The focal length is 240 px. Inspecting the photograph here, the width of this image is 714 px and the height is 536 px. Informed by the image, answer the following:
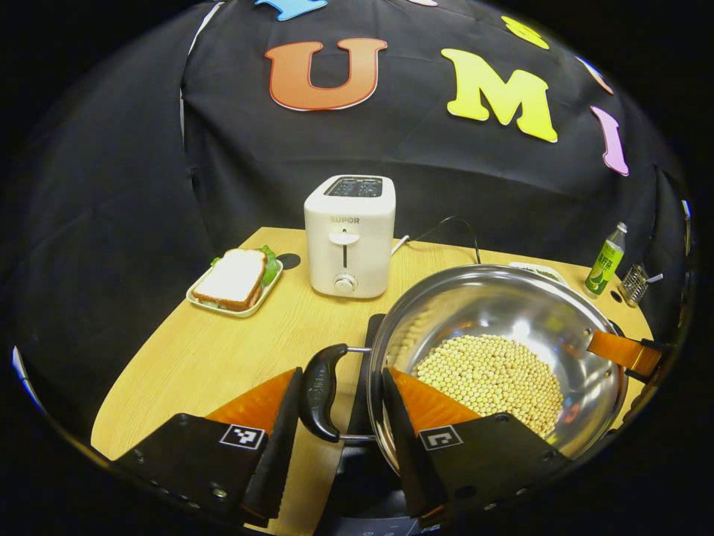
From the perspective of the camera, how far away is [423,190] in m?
0.560

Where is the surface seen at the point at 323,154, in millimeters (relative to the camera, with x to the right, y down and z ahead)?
(-79, -316, 519)

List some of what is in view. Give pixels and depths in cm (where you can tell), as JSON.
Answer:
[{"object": "dark induction cooktop", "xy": [364, 387]}, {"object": "wooden table", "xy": [202, 349], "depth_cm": 24.0}]

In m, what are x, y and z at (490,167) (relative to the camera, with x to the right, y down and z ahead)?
(0.349, -0.296, 0.498)

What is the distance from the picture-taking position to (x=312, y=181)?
0.554m

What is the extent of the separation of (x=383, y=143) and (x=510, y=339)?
533 mm

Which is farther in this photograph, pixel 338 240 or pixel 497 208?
pixel 497 208

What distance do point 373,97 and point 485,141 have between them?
0.305m

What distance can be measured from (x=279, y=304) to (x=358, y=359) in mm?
150

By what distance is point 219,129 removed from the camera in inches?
17.25

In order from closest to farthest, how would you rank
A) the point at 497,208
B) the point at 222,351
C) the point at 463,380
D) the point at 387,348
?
the point at 387,348 < the point at 463,380 < the point at 222,351 < the point at 497,208

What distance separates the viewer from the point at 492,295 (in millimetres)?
225

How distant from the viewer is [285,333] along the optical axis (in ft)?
0.930

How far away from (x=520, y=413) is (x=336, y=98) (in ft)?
2.330

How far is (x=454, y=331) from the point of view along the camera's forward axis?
0.224 meters

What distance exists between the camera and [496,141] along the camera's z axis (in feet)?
1.487

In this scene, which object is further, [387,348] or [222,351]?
[222,351]

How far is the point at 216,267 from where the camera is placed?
1.067 ft
